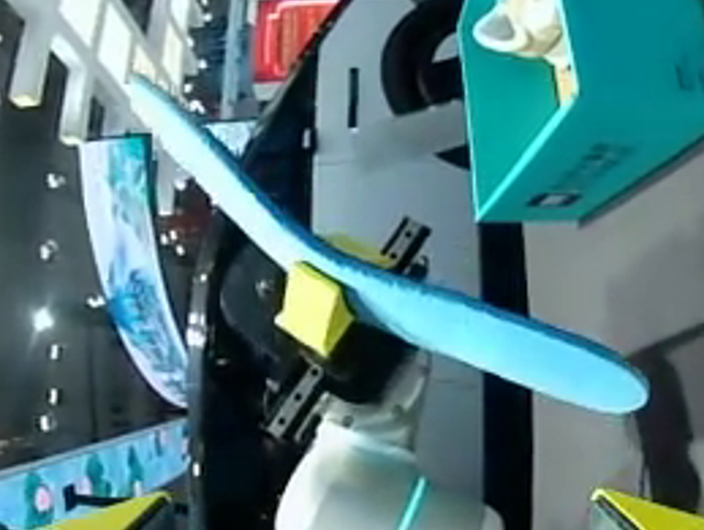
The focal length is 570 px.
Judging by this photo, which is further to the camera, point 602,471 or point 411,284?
point 602,471

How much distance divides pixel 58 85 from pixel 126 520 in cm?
717.0

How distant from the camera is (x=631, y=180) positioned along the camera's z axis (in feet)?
1.760

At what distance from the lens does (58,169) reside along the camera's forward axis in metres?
5.999

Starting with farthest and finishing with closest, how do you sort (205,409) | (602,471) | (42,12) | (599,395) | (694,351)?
(42,12)
(205,409)
(602,471)
(694,351)
(599,395)

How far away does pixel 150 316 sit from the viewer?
6034 mm

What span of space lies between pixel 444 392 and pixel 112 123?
5.848 meters

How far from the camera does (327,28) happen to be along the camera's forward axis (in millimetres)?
2929

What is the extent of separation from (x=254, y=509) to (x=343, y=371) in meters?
2.680

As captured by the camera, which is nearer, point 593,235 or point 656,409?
point 656,409

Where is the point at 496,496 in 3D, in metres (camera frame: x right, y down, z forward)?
(0.681, 1.097, 2.533)

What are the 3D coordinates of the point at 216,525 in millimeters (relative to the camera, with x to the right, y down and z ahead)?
(-693, 1290, 2618)

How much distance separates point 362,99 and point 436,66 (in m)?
0.442

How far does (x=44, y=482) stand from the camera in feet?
17.973

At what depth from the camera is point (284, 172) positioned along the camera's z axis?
111.40 inches

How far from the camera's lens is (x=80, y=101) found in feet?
20.136

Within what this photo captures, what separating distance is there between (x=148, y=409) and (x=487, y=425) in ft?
16.373

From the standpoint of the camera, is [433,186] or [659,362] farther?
[433,186]

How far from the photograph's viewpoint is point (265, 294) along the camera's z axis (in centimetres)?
32.5

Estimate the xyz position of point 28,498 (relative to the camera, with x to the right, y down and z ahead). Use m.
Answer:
(-3.607, 2.502, 5.265)

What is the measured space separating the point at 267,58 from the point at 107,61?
2.171 metres

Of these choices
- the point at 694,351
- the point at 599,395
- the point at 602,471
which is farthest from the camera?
the point at 602,471

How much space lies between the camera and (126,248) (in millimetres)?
6070
